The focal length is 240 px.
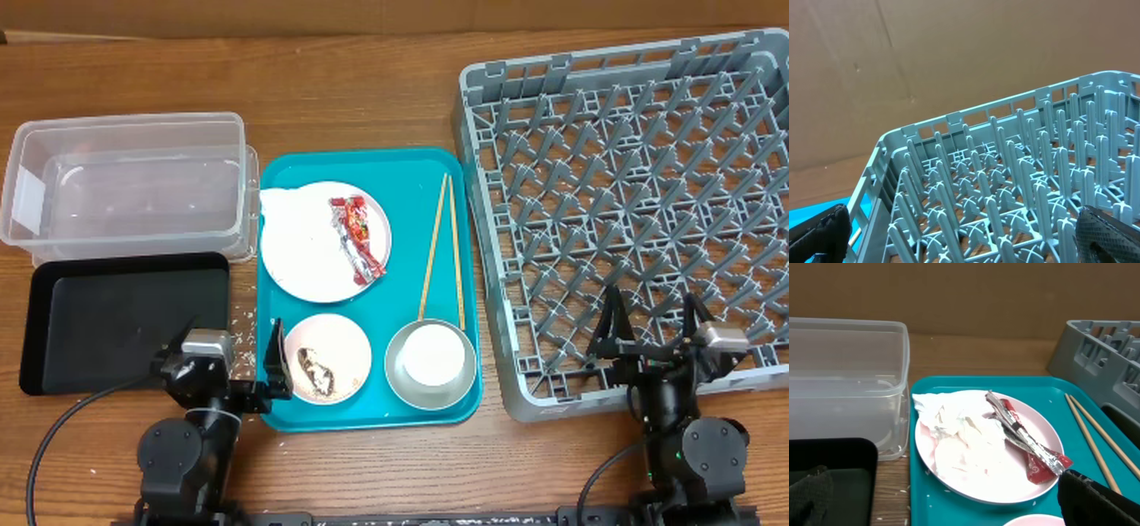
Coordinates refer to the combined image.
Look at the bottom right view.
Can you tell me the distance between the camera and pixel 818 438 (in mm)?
237

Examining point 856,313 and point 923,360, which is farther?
point 856,313

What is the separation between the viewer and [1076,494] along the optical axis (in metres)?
0.086

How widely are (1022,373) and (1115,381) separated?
166 mm

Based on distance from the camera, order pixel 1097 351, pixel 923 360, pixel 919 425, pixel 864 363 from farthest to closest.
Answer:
pixel 923 360 > pixel 1097 351 > pixel 864 363 > pixel 919 425

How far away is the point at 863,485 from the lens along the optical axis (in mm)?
247

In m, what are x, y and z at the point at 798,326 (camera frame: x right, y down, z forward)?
(-0.245, -0.100, 0.331)

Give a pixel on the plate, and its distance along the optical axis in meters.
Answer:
(960, 475), 0.268 meters

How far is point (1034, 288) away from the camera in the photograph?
1.872 feet

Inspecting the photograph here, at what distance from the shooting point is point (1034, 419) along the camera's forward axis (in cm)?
34.8

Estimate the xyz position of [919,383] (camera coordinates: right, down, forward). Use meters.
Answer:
(-0.076, -0.017, 0.388)

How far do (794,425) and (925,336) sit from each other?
40.7 cm

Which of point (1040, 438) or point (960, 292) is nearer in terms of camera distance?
point (1040, 438)

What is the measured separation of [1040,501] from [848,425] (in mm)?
223

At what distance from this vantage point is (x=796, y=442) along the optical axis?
229 mm

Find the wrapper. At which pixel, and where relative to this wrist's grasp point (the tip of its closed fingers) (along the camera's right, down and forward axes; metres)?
(1025, 442), offset (0.080, 0.022, 0.190)

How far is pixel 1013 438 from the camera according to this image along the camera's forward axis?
298mm

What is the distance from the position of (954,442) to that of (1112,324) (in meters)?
0.431

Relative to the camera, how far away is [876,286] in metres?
0.517
